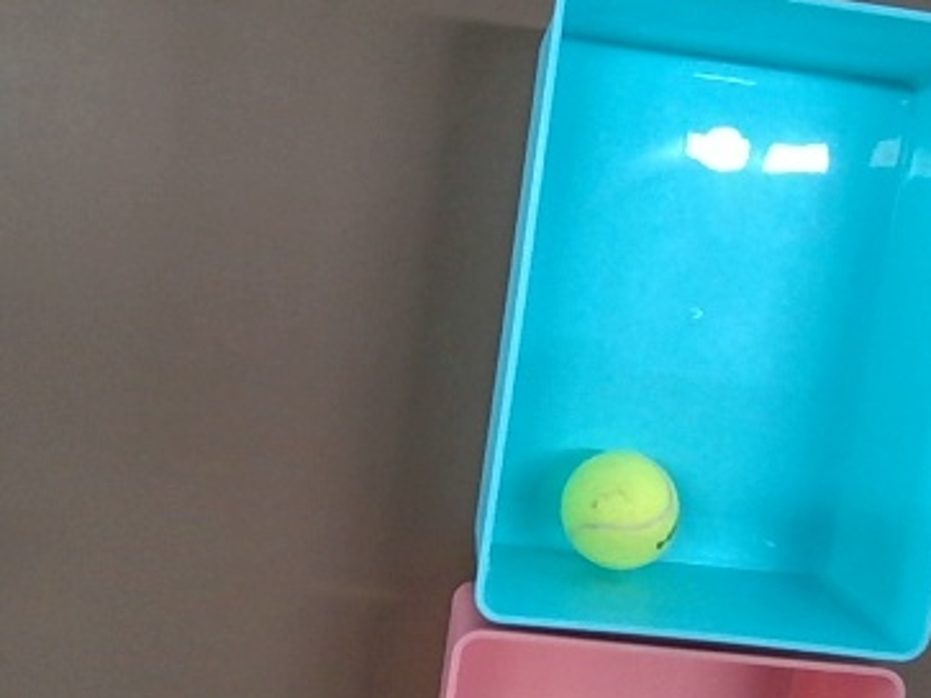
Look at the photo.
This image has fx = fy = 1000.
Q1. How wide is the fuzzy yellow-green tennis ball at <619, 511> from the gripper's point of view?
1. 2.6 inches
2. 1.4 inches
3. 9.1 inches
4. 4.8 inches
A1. 1

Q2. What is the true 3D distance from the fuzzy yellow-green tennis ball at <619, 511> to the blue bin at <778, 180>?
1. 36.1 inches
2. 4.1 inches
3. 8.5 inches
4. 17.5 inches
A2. 3

